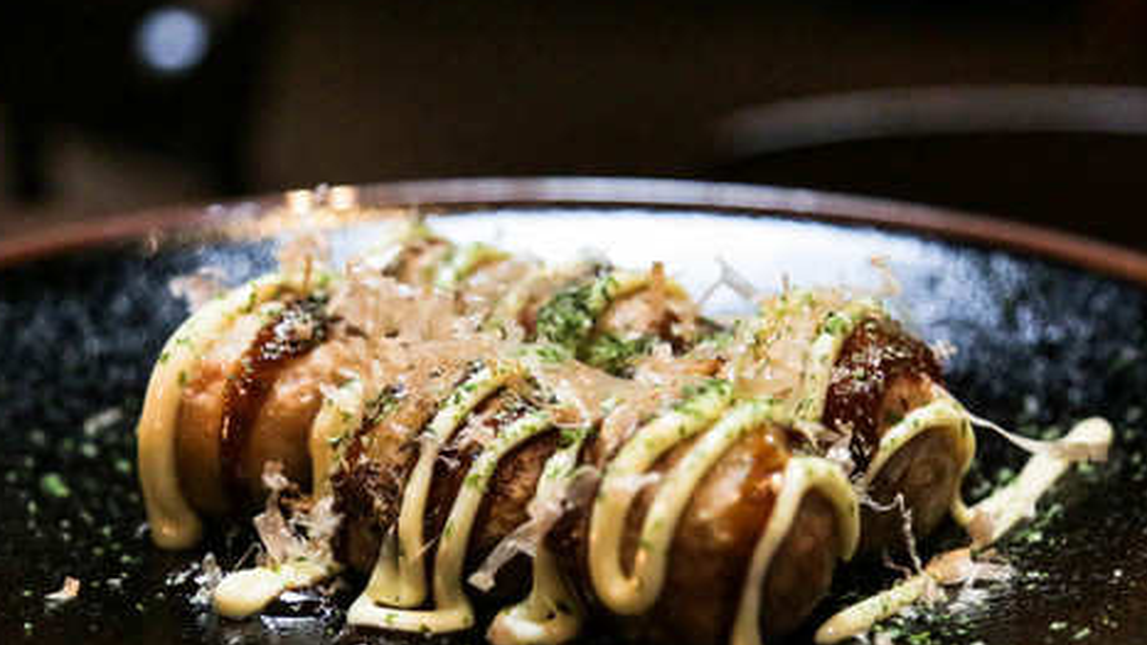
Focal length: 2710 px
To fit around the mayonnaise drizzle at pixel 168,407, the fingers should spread 6 mm.
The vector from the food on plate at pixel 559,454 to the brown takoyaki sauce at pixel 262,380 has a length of 59 mm.
